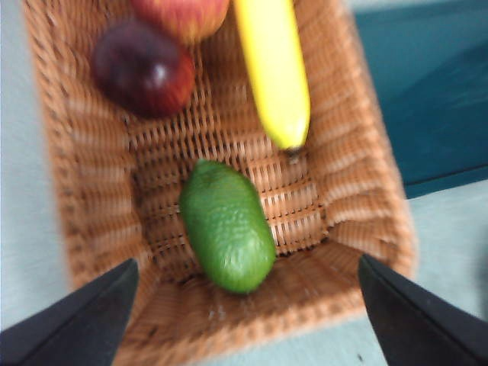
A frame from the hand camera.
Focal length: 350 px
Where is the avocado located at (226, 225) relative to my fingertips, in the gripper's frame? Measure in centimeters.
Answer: left by 1.5 cm; down by 2.3 cm; forward by 7.7 cm
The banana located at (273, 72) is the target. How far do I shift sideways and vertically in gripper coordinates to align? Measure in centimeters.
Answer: right by 1.5 cm; up by 5.9 cm
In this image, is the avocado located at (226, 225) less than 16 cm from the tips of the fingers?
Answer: yes
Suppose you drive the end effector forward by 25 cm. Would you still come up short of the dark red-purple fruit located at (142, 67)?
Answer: no
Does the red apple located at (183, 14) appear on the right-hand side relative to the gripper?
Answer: no
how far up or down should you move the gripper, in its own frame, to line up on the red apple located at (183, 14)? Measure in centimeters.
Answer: up by 9.3 cm
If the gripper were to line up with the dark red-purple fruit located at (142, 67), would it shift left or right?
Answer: left
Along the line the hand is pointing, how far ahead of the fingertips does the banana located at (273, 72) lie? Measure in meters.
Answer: approximately 0.143 m
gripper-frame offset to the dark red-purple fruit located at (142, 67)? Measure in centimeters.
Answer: left by 6.4 cm; up by 6.3 cm; forward by 11.0 cm
